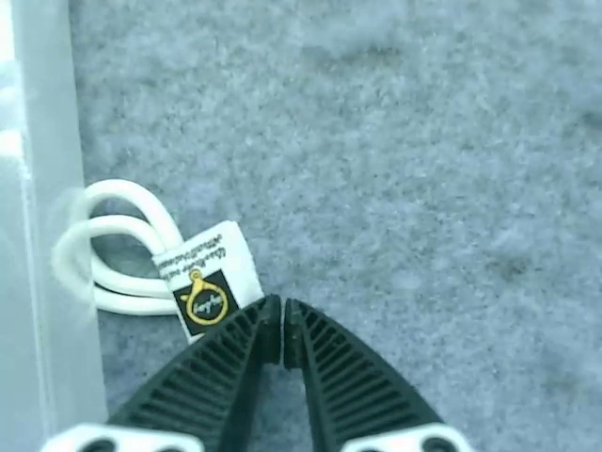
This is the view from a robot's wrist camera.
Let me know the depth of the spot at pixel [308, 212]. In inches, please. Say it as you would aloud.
Five inches
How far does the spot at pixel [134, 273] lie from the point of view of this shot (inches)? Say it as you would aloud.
Five inches
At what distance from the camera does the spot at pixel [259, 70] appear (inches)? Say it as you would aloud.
Six inches
